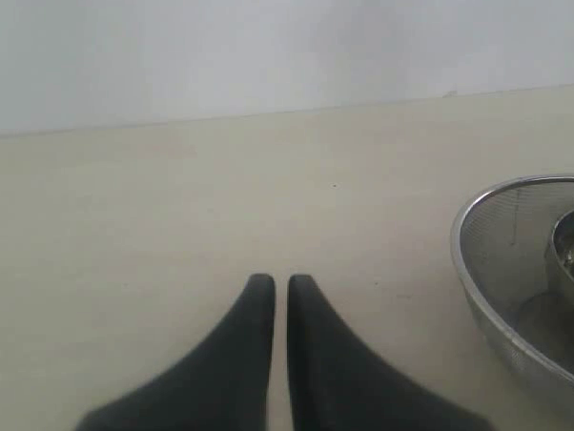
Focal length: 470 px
Say which is more distant from the camera: the surface at (346, 171) or the surface at (74, 282).

The surface at (346, 171).

Say which is more distant from the camera: the surface at (179, 397) or the surface at (91, 236).

The surface at (91, 236).

Say which is more distant from the camera: the surface at (306, 274) or the surface at (92, 372).

The surface at (306, 274).

Please tell me the depth of the surface at (442, 348) as seen from the camera. No need to be exact. Don't use digits.

Thirty-two centimetres.

Estimate, in the real 3D scene, the distance from the surface at (91, 236) to the surface at (306, 274). No need to be exact. Don't use digits.

Twenty-one centimetres.

